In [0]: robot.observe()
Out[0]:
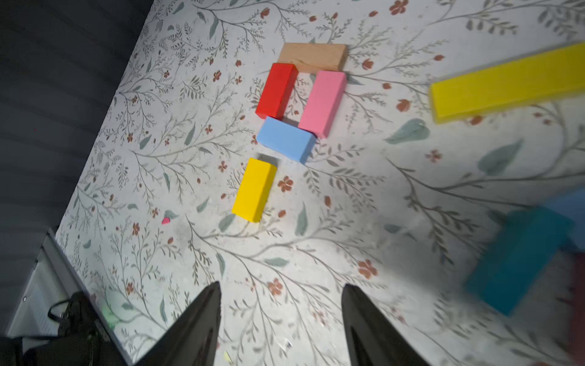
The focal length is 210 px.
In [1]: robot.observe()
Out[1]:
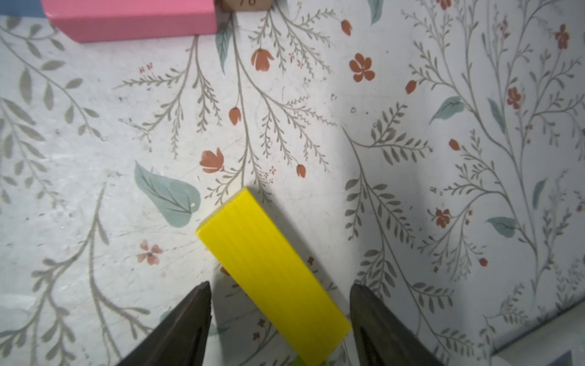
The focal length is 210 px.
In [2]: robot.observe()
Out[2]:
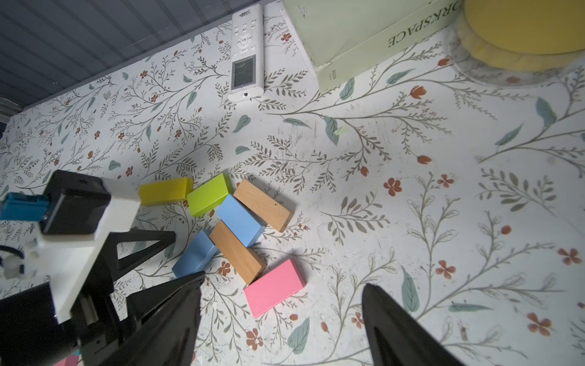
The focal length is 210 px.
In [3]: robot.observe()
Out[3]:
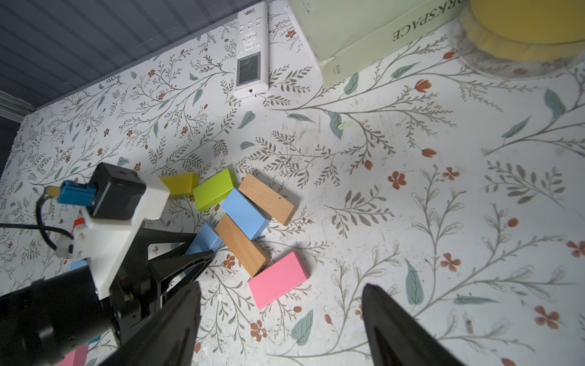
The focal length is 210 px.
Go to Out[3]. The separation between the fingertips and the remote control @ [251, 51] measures 0.321 metres.
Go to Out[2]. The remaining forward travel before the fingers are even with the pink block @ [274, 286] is 0.081 metres.
